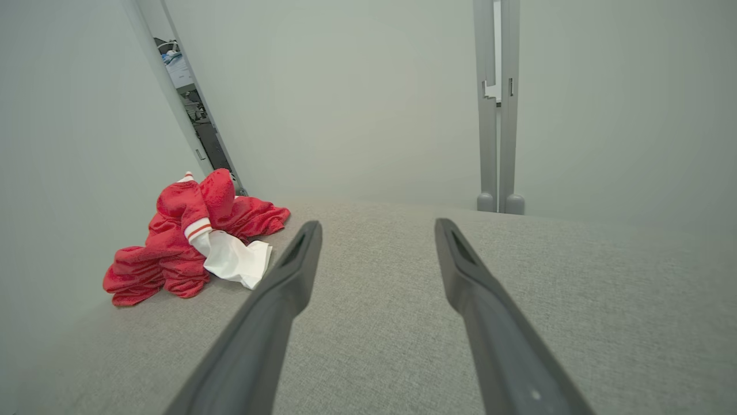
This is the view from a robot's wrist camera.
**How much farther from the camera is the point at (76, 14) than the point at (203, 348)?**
13.1 in

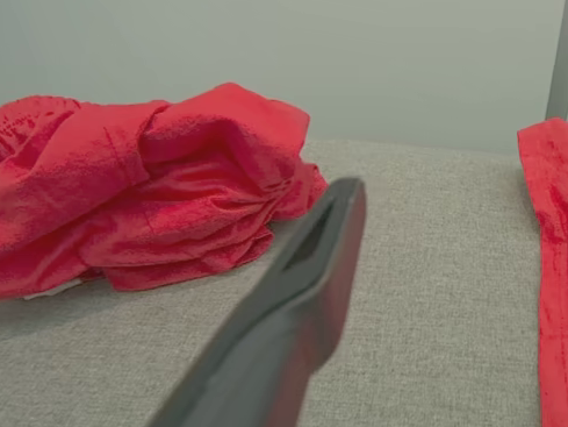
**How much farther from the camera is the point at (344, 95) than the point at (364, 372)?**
20.3 in

